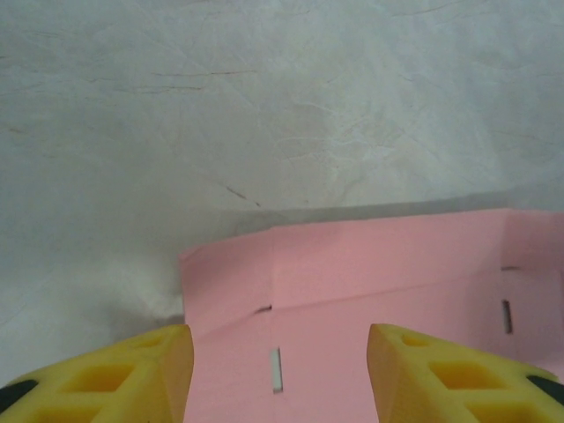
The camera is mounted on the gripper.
Q1. Looking at this frame, how far are the fingertips from the pink sheet at [388, 273]? Answer in m. A rough figure will do.
A1. 0.11 meters

